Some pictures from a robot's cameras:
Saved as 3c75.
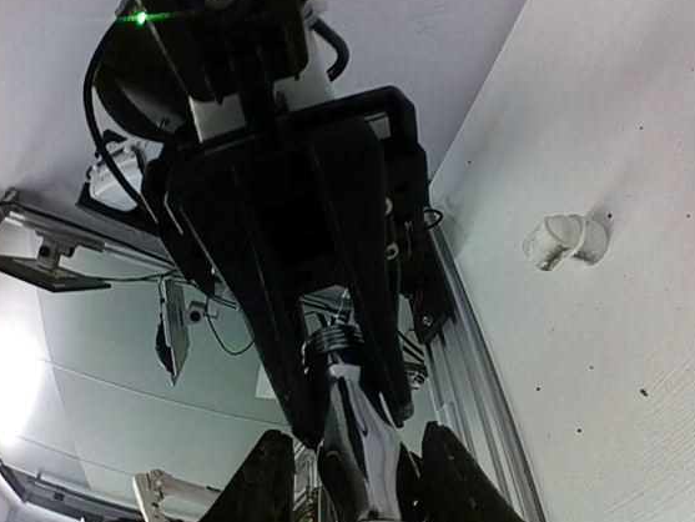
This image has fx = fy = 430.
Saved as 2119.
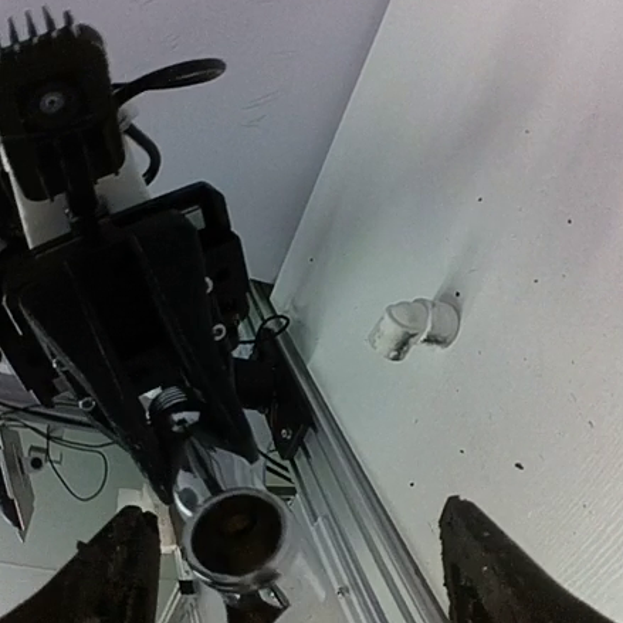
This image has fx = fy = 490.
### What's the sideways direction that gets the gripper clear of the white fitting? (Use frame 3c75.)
left

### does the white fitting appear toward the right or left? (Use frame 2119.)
right

